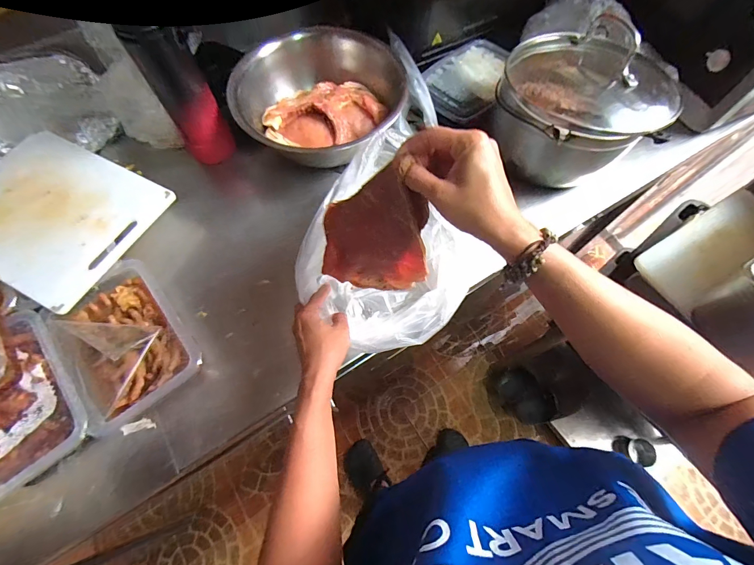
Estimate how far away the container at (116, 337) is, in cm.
45.6
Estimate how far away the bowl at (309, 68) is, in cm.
55.9
